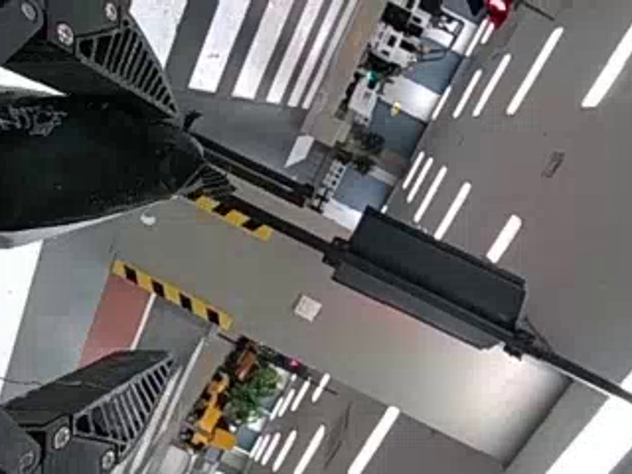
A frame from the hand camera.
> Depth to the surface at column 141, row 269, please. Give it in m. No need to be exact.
About 2.52m.
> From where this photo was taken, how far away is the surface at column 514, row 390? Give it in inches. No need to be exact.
That's 94in.
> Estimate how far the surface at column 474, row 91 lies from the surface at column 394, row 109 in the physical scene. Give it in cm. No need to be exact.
About 415cm, straight-line.
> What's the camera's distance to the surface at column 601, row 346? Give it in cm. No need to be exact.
Roughly 229cm.
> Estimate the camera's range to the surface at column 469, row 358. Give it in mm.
2375mm.
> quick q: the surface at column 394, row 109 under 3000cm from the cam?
yes
